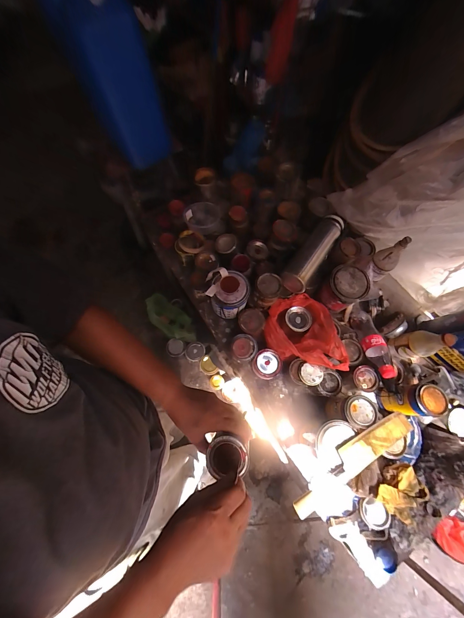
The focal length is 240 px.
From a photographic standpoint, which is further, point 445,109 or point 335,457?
point 445,109

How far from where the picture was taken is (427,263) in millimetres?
774

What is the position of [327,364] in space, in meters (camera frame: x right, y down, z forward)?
(0.228, 0.132, 0.576)

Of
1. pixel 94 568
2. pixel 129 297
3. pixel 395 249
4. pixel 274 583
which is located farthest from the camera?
pixel 129 297

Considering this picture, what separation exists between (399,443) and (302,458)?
22.2 centimetres

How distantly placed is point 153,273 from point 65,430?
1429 mm

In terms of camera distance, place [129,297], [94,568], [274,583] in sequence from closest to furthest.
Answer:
[94,568]
[274,583]
[129,297]

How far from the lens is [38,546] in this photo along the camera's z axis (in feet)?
0.745

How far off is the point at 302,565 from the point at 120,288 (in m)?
1.774

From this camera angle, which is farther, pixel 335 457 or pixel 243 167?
pixel 243 167

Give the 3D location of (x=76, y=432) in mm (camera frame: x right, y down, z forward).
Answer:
(-177, 141, 275)

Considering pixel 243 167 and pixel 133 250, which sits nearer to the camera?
pixel 243 167

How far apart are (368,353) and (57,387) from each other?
67.5 centimetres

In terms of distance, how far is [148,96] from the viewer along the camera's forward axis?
2.409ft

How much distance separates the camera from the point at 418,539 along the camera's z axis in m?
0.561

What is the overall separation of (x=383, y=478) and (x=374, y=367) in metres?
0.251

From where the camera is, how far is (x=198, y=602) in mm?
1037

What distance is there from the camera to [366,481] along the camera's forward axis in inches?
21.63

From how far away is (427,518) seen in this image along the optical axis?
57.5 cm

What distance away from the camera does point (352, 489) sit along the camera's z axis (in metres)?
0.566

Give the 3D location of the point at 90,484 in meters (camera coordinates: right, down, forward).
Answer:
(-0.164, 0.203, 0.279)

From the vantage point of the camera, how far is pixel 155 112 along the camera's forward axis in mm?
763

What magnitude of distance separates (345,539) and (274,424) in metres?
0.288
